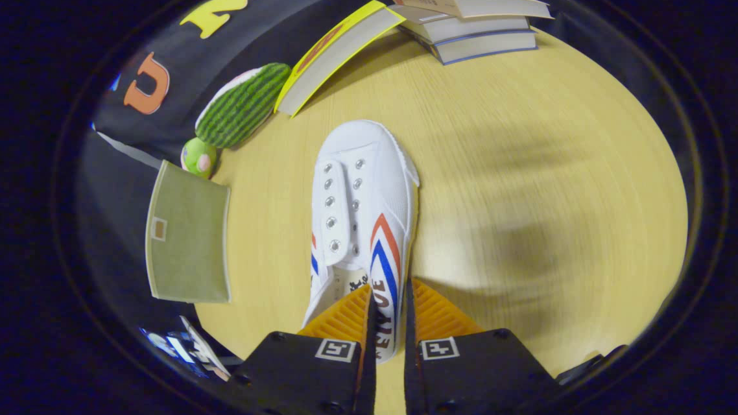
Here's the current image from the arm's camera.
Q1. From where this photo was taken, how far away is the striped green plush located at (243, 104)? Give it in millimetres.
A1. 300 millimetres

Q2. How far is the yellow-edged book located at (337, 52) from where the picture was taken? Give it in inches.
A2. 8.0 inches

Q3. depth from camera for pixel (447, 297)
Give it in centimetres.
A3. 14.0 centimetres

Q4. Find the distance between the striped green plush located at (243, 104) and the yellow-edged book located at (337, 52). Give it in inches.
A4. 8.8 inches

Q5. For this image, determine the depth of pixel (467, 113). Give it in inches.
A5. 6.7 inches

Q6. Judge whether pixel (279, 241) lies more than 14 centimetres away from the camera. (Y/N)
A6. Y

